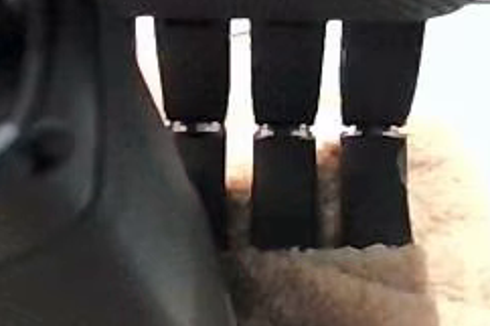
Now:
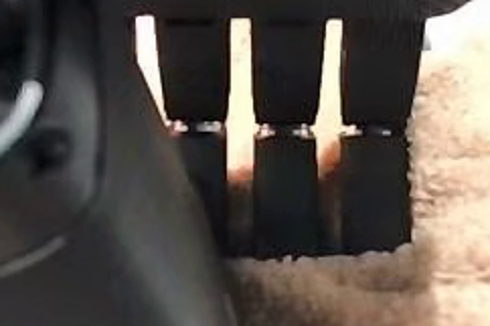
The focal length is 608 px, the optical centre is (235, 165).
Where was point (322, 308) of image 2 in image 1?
moved
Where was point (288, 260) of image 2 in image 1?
moved
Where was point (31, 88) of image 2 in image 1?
moved
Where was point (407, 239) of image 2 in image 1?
moved
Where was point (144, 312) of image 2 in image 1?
on the gripper
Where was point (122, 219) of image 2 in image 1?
on the gripper
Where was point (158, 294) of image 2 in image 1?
on the gripper
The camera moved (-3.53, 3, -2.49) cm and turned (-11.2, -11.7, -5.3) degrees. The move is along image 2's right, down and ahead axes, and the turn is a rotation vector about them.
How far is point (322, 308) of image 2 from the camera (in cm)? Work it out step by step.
Match in image 1: it moved, so can't triangulate
Depth by eye ≈ 11.5 cm
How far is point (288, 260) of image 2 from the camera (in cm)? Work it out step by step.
Match in image 1: it moved, so can't triangulate
Depth by eye ≈ 11.3 cm
